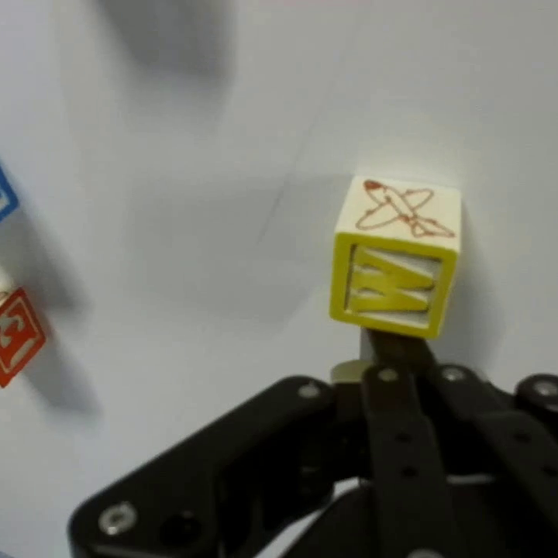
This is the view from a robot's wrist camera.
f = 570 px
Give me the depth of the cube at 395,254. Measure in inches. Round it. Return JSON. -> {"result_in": 6}
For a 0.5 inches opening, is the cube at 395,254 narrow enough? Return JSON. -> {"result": false}
